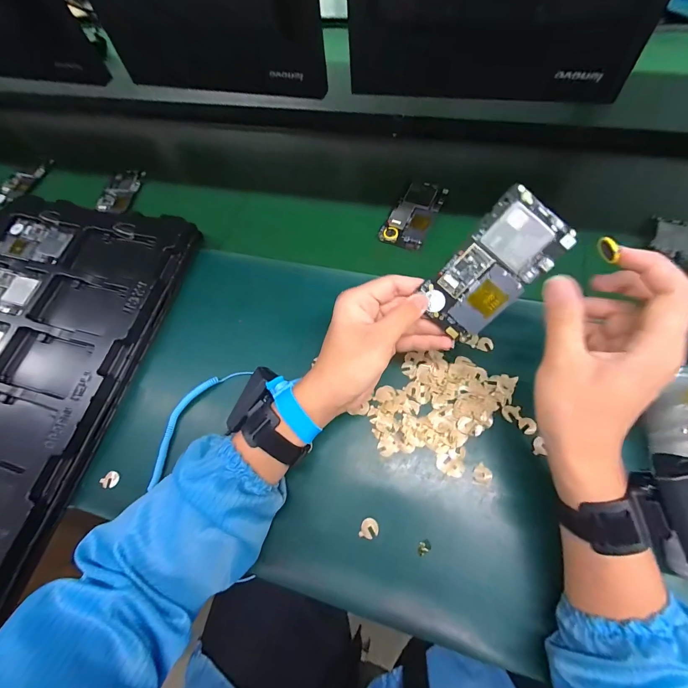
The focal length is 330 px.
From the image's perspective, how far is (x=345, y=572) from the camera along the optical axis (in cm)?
31.1

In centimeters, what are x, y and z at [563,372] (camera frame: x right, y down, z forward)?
(16.2, 2.1, 24.3)

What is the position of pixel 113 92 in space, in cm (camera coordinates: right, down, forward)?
(-45.5, -49.7, 65.1)

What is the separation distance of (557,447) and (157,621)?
0.341 metres

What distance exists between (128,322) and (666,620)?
56.2cm

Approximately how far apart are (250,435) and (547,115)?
980 millimetres

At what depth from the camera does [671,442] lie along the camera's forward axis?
0.298m

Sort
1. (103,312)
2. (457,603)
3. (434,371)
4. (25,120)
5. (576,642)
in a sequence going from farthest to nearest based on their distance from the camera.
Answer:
(25,120) > (103,312) > (434,371) > (457,603) > (576,642)

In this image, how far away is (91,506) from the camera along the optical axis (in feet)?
1.263

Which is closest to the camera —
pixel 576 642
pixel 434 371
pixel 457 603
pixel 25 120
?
pixel 576 642

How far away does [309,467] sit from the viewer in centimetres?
35.1

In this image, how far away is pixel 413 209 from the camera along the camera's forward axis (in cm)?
48.6

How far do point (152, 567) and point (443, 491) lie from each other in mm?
269

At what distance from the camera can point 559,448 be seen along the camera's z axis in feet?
0.813

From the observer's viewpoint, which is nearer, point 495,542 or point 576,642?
point 576,642

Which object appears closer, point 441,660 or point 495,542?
point 495,542

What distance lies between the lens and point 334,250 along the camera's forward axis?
2.109 feet

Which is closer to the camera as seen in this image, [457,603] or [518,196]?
[518,196]

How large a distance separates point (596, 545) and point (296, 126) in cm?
83.2

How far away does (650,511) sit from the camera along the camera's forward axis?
23.3 cm

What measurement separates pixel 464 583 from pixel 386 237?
0.408 m

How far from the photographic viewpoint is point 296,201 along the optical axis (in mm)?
579

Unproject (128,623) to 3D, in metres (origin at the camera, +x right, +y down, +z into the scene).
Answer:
(-0.163, 0.211, 0.248)
